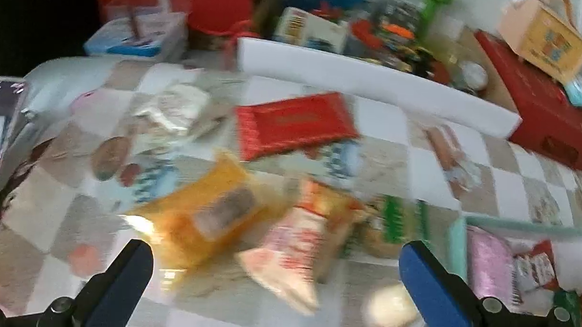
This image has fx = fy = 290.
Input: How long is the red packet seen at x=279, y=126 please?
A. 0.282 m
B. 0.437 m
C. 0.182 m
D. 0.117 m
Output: D
